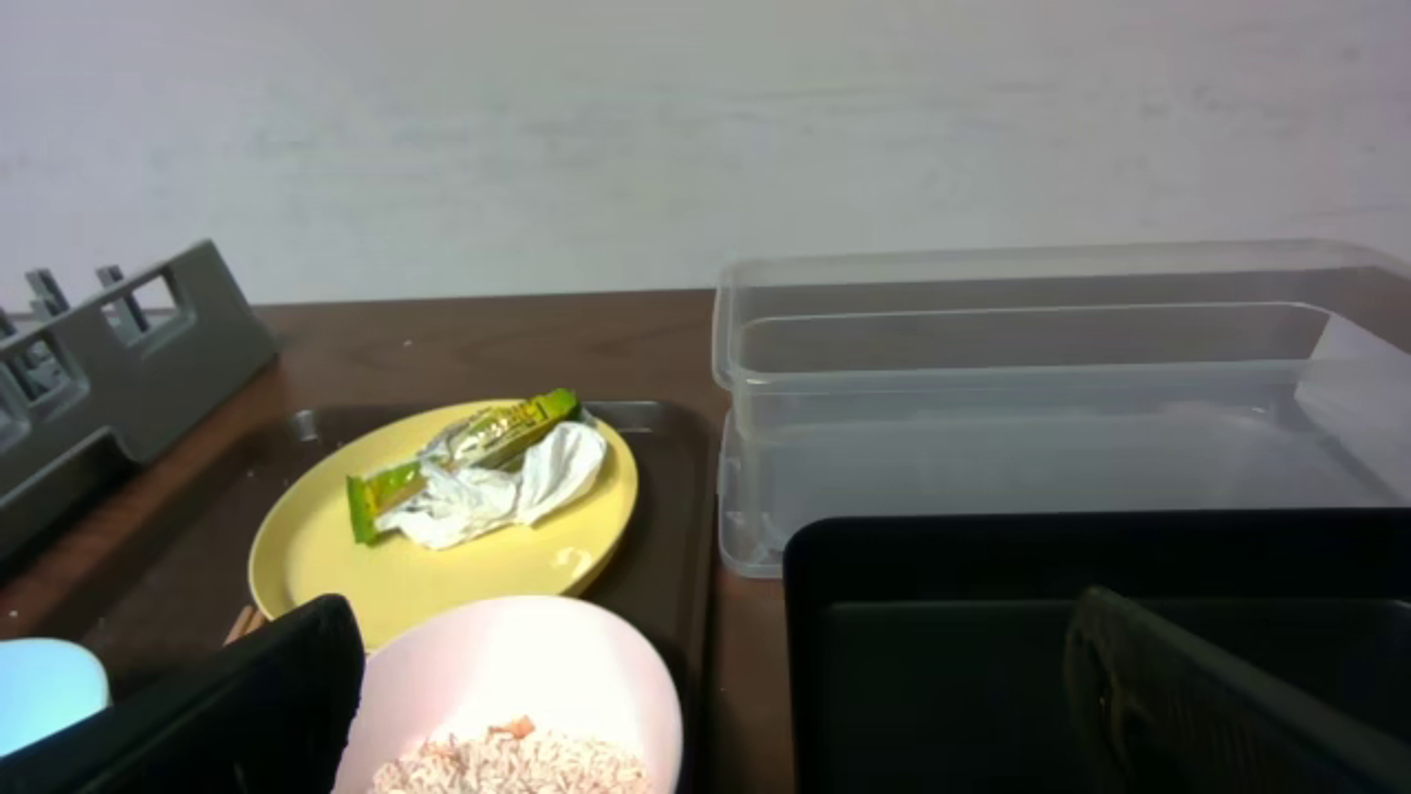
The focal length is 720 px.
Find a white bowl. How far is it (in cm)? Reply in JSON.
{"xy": [536, 658], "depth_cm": 26.6}
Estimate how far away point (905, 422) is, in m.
0.292
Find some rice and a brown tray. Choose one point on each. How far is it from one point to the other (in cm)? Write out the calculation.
Rice: at (516, 762), depth: about 24.8 cm
Brown tray: at (159, 605), depth: about 33.6 cm
Gap across the image: about 19.5 cm
Depth gap = 33.6 - 24.8 = 8.8 cm
Total distance = sqrt(gap across the image^2 + depth gap^2) = sqrt(19.5^2 + 8.8^2) = 21.4 cm
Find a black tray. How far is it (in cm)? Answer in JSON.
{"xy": [929, 596], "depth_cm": 30.6}
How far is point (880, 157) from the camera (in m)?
0.557
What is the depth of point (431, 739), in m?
0.257
